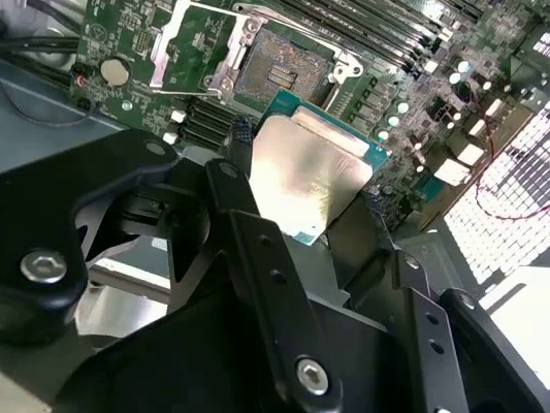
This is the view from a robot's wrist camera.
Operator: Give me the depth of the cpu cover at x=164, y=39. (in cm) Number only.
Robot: 23.9
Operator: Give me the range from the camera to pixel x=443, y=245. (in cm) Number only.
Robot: 31.7
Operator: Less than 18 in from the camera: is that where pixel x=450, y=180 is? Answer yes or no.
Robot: yes
